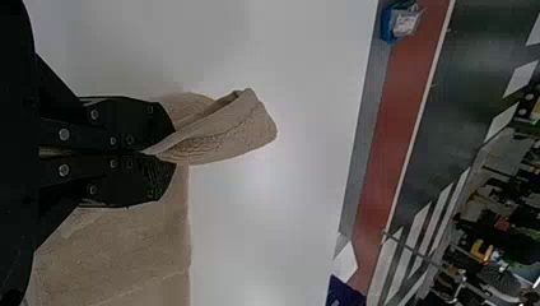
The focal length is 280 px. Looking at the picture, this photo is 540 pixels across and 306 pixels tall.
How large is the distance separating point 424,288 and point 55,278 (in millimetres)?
7536

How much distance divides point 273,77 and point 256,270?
1.132 ft

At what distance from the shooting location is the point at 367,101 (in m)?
2.099

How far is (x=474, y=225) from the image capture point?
5.835 metres

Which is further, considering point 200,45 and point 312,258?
point 312,258

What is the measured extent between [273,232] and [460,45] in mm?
3186

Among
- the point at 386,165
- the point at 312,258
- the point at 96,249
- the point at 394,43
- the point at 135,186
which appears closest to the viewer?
the point at 135,186

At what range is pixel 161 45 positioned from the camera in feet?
0.843

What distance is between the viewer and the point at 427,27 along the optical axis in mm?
2233

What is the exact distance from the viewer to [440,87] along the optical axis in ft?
9.178

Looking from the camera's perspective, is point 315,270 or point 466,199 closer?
point 315,270

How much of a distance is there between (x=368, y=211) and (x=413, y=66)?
146.3 centimetres

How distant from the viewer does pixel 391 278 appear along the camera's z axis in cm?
437.2

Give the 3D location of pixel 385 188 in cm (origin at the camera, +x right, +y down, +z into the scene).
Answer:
(121.9, 38.3, 291.5)

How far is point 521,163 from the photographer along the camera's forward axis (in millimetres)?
6316

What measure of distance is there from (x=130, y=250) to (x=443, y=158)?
432.6 cm

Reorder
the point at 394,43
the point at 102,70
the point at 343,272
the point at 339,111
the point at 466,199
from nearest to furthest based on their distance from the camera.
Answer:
the point at 102,70 < the point at 339,111 < the point at 394,43 < the point at 343,272 < the point at 466,199

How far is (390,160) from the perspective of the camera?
275.0cm

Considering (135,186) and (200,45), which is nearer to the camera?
(135,186)

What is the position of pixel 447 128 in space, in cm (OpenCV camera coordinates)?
(221.5, -29.6, 341.6)

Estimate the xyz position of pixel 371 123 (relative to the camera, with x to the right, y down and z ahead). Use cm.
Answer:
(83.4, -23.8, 227.5)

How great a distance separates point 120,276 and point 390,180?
299.6 centimetres

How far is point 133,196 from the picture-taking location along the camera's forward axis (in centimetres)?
16.3
